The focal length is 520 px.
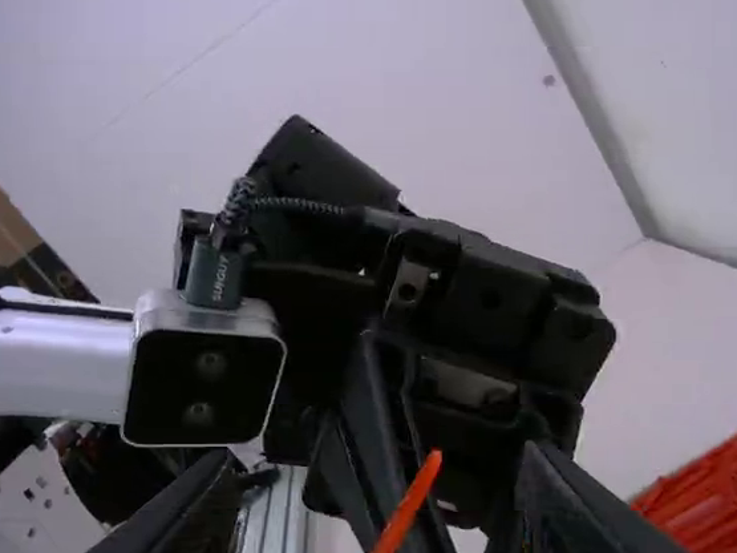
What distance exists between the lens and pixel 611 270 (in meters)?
0.825

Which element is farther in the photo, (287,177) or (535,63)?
(535,63)

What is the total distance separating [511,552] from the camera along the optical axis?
0.357 feet

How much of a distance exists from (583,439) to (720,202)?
0.353 metres

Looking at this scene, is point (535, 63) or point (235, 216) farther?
point (535, 63)

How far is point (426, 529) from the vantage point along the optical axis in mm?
106

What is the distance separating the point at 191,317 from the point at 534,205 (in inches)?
29.52

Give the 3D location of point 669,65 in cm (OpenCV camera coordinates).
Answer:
(34.9, -24.4, 59.4)

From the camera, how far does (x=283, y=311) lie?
0.553ft

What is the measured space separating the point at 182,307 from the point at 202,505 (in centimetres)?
8.0

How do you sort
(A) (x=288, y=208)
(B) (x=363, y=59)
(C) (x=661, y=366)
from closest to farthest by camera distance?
1. (A) (x=288, y=208)
2. (C) (x=661, y=366)
3. (B) (x=363, y=59)

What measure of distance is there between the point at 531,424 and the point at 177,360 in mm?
98

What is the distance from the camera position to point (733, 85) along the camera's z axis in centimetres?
52.3

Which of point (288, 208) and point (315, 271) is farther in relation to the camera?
point (288, 208)

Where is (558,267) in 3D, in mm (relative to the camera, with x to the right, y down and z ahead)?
(58, -3, 159)

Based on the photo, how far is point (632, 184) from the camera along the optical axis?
2.684 feet

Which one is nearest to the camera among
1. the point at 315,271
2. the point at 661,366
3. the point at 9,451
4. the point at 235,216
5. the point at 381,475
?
the point at 381,475

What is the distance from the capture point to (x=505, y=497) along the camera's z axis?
0.447ft

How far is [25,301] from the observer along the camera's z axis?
0.284 meters

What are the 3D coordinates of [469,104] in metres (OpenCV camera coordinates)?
(0.150, -0.256, 0.773)

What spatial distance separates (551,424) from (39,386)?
0.818ft

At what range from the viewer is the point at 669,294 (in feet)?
2.273

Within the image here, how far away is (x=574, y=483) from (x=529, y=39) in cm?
80.7
